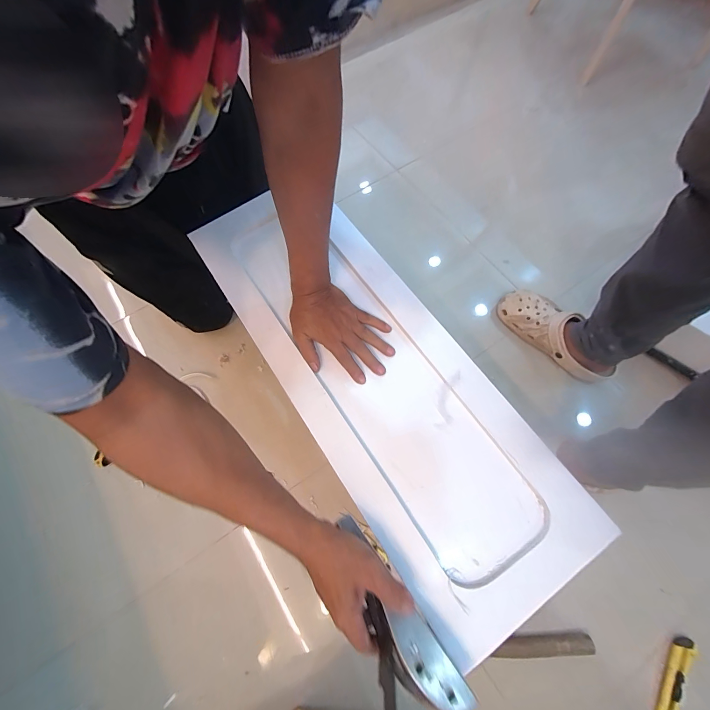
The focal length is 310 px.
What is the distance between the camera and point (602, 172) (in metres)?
1.241

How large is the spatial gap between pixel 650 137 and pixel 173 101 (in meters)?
1.585

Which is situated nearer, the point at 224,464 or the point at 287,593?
the point at 224,464

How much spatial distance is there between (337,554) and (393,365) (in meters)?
0.250

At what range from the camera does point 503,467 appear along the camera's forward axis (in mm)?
411

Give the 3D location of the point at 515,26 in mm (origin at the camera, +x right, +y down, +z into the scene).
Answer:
(674, -1381, 1314)

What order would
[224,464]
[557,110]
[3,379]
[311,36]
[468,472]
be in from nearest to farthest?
[3,379] → [311,36] → [224,464] → [468,472] → [557,110]

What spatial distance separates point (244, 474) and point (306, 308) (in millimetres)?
241

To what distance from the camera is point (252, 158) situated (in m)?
0.543

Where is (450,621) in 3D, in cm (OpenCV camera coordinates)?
(10.6, 29.6, 34.7)

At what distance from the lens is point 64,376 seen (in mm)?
213

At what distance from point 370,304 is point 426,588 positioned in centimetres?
38.4

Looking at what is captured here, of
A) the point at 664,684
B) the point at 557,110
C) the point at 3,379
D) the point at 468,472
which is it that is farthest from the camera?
the point at 557,110

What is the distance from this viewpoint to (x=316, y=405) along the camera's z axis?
440 mm

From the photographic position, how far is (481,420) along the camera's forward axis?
427 millimetres

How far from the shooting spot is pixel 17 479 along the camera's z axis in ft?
2.547

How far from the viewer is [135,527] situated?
0.651m

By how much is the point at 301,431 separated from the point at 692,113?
154.8 centimetres

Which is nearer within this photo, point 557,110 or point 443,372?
point 443,372

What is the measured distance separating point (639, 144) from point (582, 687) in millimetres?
1600

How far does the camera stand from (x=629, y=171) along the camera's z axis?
116.5cm

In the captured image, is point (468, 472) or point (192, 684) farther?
point (192, 684)

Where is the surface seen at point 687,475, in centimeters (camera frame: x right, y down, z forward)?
(41.8, 15.2, 39.3)
